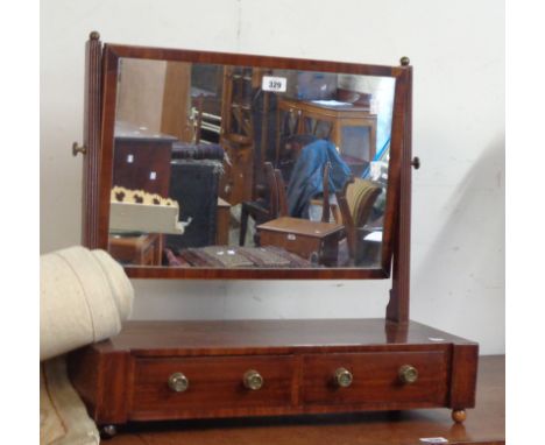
Would you mind estimating how wide the dressing table mirror at (255,221) is?
(1) 1.59 meters (2) 0.57 meters (3) 0.34 meters (4) 0.95 meters
-> 2
If you measured the drawer at (211,383) with a tape, what would you get along its longest side?
(1) 0.46 meters (2) 0.21 meters
-> 2
Give the true size of the mahogany mirror frame at (106,147) along its longest axis.
(1) 1.92 meters (2) 0.46 meters (3) 3.92 meters (4) 0.94 meters
-> 2
How long does the mahogany drawer base at (278,368) measure from end to end?
(1) 0.55 meters (2) 0.30 meters
-> 1
